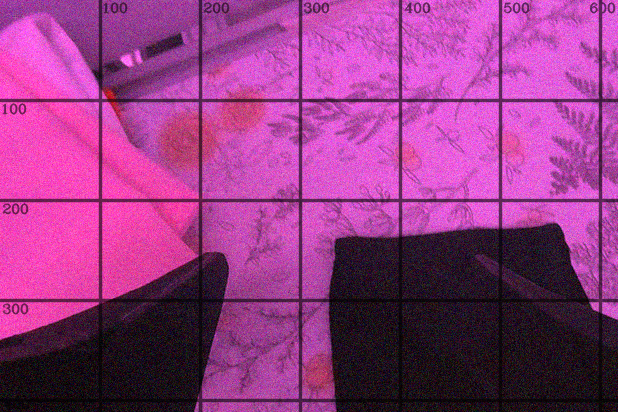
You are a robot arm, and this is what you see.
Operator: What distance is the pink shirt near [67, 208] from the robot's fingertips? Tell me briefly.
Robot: That's about 0.14 m.
